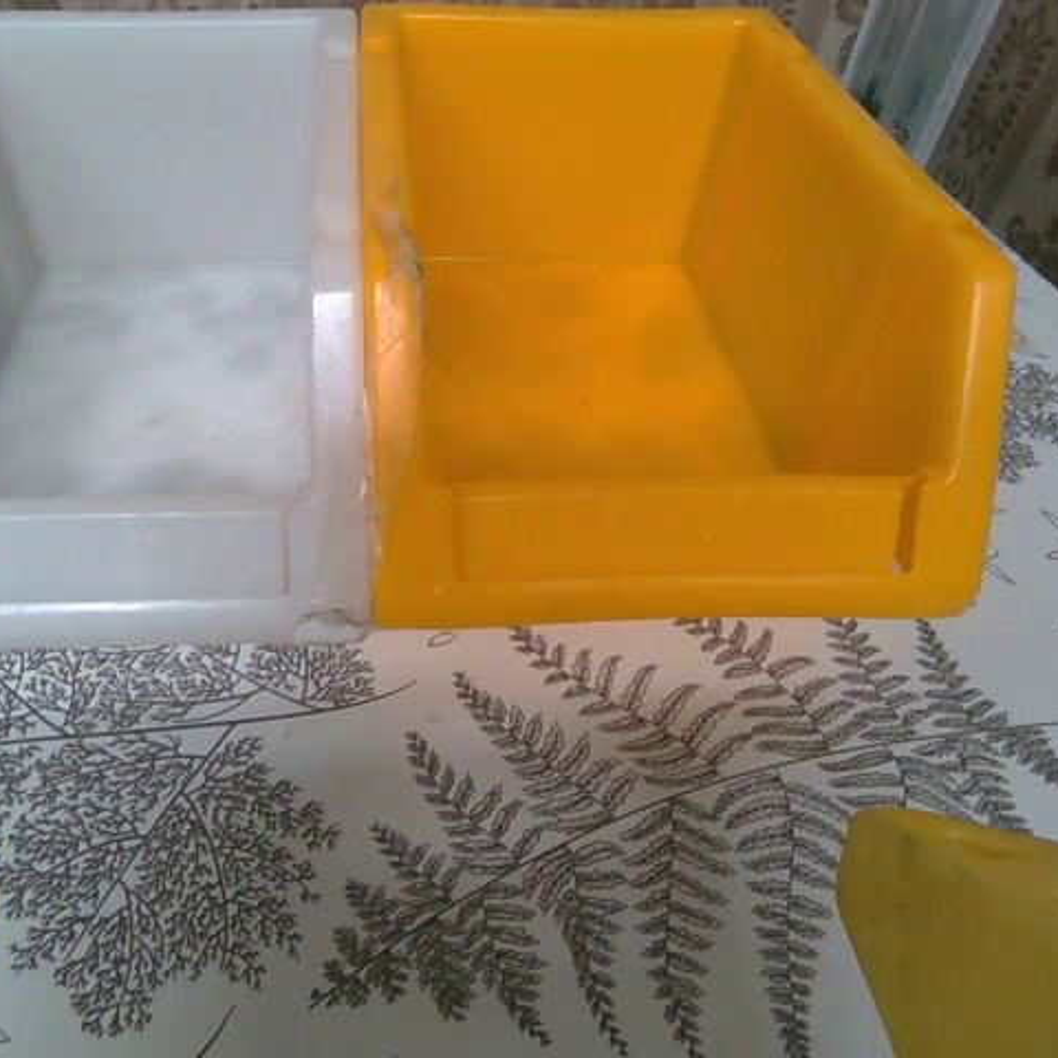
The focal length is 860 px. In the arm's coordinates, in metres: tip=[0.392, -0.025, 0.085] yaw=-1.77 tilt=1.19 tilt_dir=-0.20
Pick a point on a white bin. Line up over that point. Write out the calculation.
White bin: pixel (29, 375)
Spot straight below the gripper: (416, 1026)
Gap right in the image: about -0.112 m
Gap up in the image: about 0.175 m
Image right, in the arm's axes = (cos(yaw), sin(yaw)) = (cos(-1.77), sin(-1.77)) = (-0.198, -0.980)
Image up, in the arm's axes = (-sin(yaw), cos(yaw)) = (0.980, -0.198)
Move = gap right * image right + gap up * image up = -0.112 * (-0.198, -0.980) + 0.175 * (0.980, -0.198) = (0.194, 0.075) m
Goal = tip + move = (0.392, -0.025) + (0.194, 0.075) = (0.586, 0.050) m
Length of the move = sqrt(0.194^2 + 0.075^2) = 0.208 m
Lined up before moving (within 0.02 m)? 0.208 >= 0.02, so no
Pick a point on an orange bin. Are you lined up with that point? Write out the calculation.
Orange bin: pixel (691, 340)
Spot straight below the gripper: (416, 1026)
Gap right in the image: about 0.092 m
Gap up in the image: about 0.188 m
Image right, in the arm's axes = (cos(yaw), sin(yaw)) = (cos(-1.77), sin(-1.77)) = (-0.198, -0.980)
Image up, in the arm's axes = (-sin(yaw), cos(yaw)) = (0.980, -0.198)
Move = gap right * image right + gap up * image up = 0.092 * (-0.198, -0.980) + 0.188 * (0.980, -0.198) = (0.166, -0.127) m
Goal = tip + move = (0.392, -0.025) + (0.166, -0.127) = (0.558, -0.152) m
Length of the move = sqrt(0.166^2 + (-0.127)^2) = 0.209 m
Lined up (within 0.02 m)? 0.209 >= 0.02, so no
